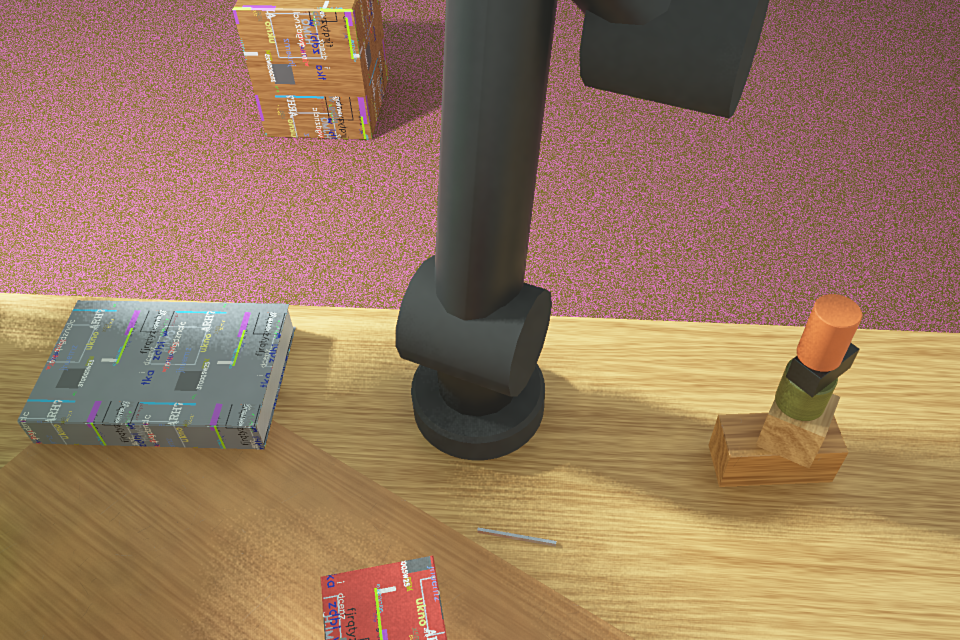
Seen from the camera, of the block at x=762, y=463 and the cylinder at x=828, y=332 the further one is the block.
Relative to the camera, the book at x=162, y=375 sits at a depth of 30.1 inches.
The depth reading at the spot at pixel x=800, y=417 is 25.3 inches.
